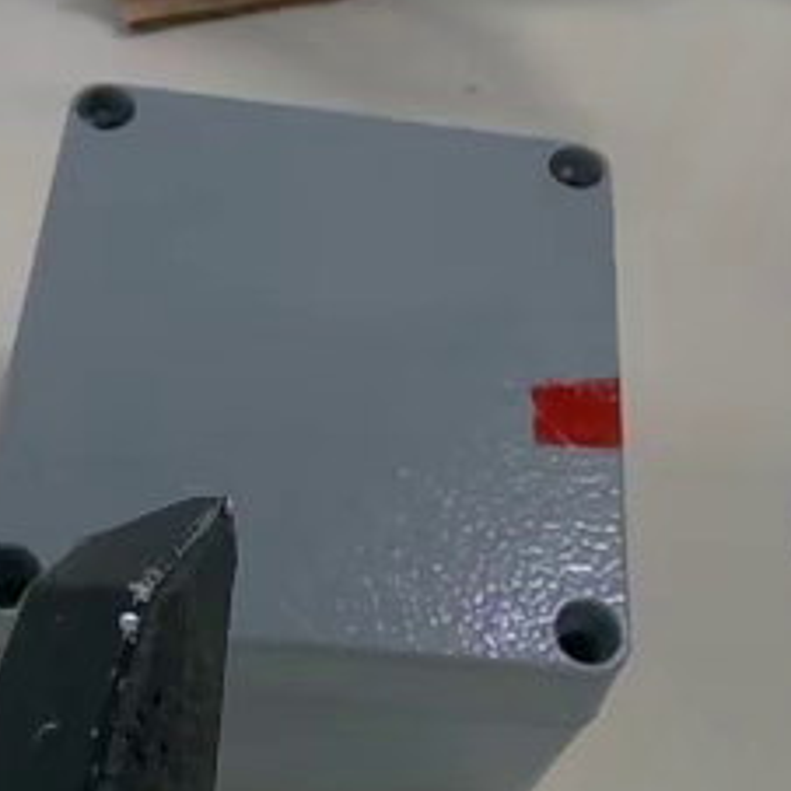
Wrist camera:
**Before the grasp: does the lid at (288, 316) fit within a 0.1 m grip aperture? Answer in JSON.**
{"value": true}

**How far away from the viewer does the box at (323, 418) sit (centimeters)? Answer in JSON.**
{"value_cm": 16.0}

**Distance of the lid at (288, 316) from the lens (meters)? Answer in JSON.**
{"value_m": 0.166}

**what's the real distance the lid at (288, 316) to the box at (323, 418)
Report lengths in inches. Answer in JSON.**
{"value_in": 0.6}

